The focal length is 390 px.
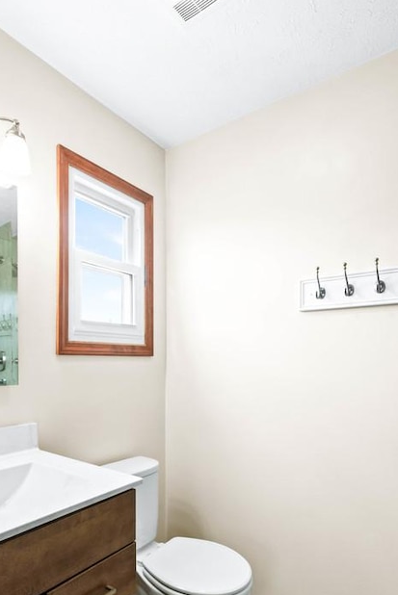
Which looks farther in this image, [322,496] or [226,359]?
[226,359]

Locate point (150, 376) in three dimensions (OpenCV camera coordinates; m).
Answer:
(-0.27, 0.45, 2.10)

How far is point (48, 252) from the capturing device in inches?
62.9

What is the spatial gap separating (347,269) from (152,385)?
1123 millimetres

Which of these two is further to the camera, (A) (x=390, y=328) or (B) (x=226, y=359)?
(B) (x=226, y=359)

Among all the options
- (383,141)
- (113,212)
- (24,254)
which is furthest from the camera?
(113,212)

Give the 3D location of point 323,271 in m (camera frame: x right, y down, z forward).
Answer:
(0.54, -0.10, 1.81)

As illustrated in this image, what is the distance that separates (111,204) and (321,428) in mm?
1475

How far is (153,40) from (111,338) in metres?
1.22

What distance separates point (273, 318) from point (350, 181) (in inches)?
25.9

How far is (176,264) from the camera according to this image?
7.44ft

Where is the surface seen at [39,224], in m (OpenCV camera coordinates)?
(-0.64, -0.28, 1.57)

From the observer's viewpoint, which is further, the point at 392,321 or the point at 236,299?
the point at 236,299

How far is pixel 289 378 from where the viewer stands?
1828 millimetres

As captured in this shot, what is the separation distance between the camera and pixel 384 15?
1628 mm

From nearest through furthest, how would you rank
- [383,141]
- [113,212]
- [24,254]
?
[24,254] < [383,141] < [113,212]

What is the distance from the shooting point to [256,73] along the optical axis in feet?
6.14

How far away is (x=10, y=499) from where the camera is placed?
1132 mm

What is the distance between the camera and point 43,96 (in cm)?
168

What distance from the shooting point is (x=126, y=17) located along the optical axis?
1.55m

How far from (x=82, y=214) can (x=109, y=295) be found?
16.1 inches

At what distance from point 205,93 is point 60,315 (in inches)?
48.2

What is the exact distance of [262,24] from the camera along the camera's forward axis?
5.32 ft
